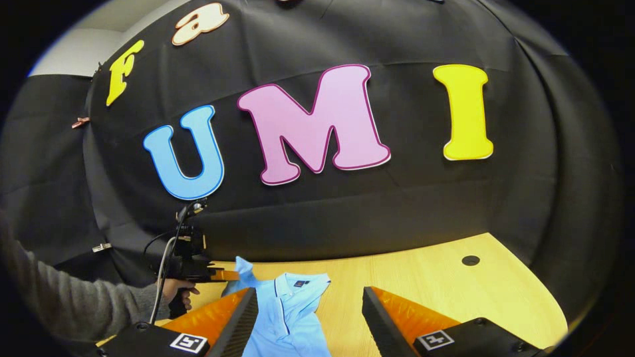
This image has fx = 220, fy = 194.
Question: camera to the spot at pixel (218,114) distance pls
Answer: 522 millimetres

Question: Is it more than 1100 millimetres from the camera to the spot at pixel (297,160)?
Answer: Nope

Question: what is distance between the spot at pixel (214,317) and the spot at pixel (218,114)
Answer: 568 millimetres

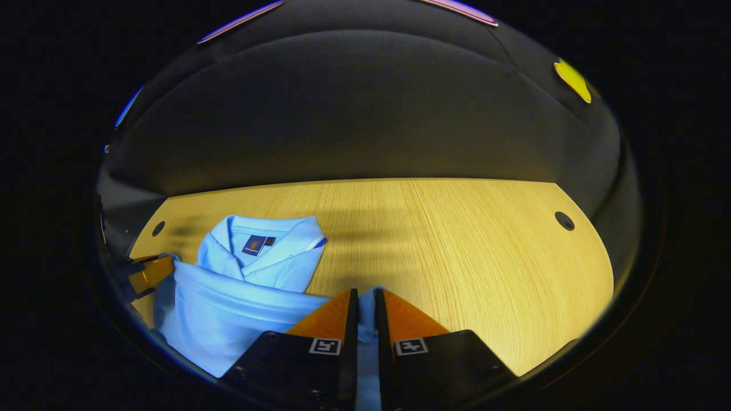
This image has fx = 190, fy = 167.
Question: camera to the spot at pixel (405,194) distance pls
Answer: 270 millimetres

Question: Is it more than 200 millimetres from the camera to the spot at pixel (243,197)?
Answer: Yep

Question: what is distance between the spot at pixel (281,194) and the spot at pixel (243,197)
Answer: 83 millimetres

